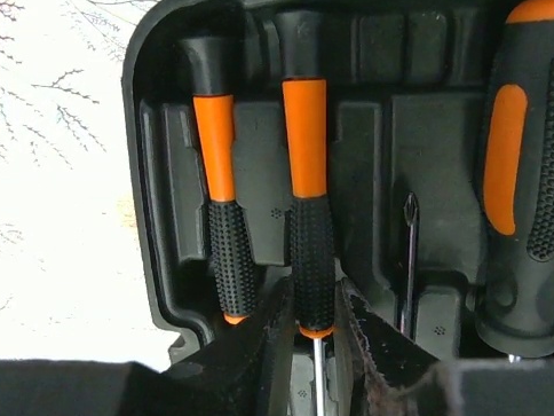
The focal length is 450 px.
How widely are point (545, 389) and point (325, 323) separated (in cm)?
10.7

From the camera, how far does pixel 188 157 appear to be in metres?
0.141

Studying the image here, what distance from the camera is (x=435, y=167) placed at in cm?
12.2

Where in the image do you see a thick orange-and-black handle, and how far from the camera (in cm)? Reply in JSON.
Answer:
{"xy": [547, 158], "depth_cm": 10.3}

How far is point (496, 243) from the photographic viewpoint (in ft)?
0.393

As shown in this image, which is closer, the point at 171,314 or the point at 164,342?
the point at 171,314

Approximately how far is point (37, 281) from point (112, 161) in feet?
0.263

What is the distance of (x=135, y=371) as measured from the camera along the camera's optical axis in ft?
0.112

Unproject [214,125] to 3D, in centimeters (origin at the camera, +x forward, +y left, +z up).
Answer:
(13.4, 1.8, 2.4)

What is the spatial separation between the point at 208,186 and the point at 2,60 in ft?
0.336

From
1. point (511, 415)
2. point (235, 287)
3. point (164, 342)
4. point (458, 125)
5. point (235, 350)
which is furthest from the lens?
point (164, 342)

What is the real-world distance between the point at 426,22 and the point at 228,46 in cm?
5.4

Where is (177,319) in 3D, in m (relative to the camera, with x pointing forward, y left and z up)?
(0.160, 0.035, -0.039)

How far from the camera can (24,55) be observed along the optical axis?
177mm

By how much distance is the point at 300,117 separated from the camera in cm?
11.9

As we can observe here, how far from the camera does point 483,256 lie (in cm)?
12.7

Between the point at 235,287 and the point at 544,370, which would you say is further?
the point at 235,287

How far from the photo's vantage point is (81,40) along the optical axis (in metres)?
0.168
